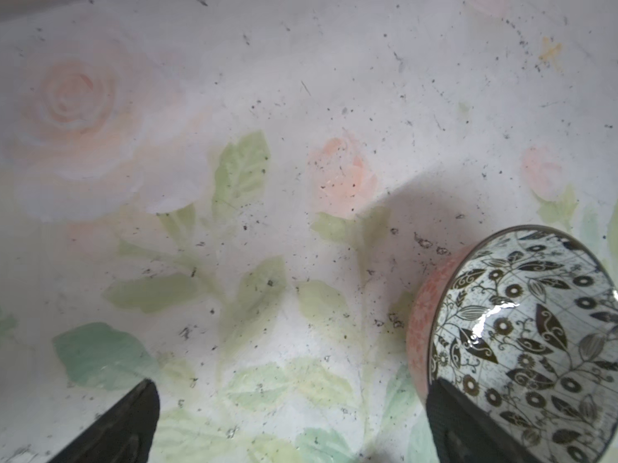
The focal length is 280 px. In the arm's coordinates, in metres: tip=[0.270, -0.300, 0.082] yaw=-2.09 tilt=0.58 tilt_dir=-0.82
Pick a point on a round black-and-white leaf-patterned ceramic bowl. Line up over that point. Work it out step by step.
Round black-and-white leaf-patterned ceramic bowl: at (530, 337)
Going straight down, the gripper lands at: (269, 344)
Gap right in the picture ≈ 0.161 m
Gap up in the picture ≈ 0.001 m
Picture right, in the arm's axes = (cos(yaw), sin(yaw)) = (cos(-2.09), sin(-2.09)) = (-0.496, -0.868)
Picture up, in the arm's axes = (-sin(yaw), cos(yaw)) = (0.868, -0.496)
Move = gap right × picture right + gap up × picture up = 0.161 × (-0.496, -0.868) + 0.001 × (0.868, -0.496) = (-0.079, -0.140) m
Target = tip + move = (0.270, -0.300) + (-0.079, -0.140) = (0.191, -0.440) m
Length of the move = √((-0.079)² + (-0.140)²) = 0.161 m
Lined up already (within 0.02 m)? 0.161 ≥ 0.02, so no
